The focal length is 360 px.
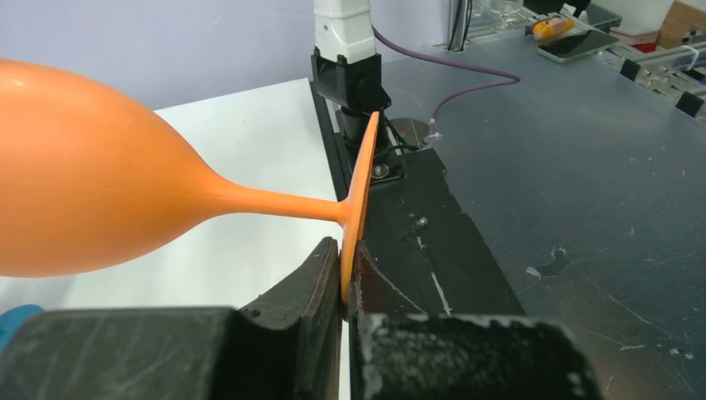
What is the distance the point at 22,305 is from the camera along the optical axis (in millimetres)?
420

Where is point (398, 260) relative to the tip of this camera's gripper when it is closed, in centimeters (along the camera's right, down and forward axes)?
(5.0, 4.6, 25.2)

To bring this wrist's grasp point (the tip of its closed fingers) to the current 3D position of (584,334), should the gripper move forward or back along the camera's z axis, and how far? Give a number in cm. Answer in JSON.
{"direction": "forward", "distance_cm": 17.5}

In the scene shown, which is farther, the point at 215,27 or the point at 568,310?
the point at 215,27

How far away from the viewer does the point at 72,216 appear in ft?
0.37

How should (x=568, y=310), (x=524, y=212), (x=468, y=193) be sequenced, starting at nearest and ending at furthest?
(x=568, y=310) < (x=524, y=212) < (x=468, y=193)

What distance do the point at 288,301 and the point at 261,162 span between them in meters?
0.51

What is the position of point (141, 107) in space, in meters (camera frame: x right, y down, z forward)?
(-0.079, -0.036, 0.131)

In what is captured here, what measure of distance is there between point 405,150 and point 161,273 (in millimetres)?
364

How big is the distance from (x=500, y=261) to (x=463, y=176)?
13.9 centimetres

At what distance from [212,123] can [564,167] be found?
0.58 metres

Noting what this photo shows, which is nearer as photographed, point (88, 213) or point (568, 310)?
point (88, 213)

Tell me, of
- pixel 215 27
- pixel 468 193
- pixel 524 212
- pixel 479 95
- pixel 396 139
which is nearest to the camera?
pixel 524 212

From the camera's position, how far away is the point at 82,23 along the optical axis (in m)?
0.63

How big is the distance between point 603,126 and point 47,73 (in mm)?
621

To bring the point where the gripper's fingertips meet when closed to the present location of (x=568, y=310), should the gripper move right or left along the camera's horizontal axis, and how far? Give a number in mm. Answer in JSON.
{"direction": "right", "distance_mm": 205}

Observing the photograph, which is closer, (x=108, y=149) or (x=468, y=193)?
(x=108, y=149)

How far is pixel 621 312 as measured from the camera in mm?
335

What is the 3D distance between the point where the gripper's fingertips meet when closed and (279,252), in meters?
0.30

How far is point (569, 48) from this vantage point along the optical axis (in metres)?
0.69

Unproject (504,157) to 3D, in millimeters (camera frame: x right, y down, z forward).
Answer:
(205, -64, 501)

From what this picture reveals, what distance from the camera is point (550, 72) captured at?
65.0cm

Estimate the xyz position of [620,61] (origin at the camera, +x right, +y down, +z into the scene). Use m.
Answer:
(0.472, -0.256, 0.641)

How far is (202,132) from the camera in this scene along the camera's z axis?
64.3 cm

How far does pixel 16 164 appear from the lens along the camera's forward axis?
0.343 ft

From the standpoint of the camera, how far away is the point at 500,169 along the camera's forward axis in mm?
485

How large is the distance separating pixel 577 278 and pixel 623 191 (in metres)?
0.16
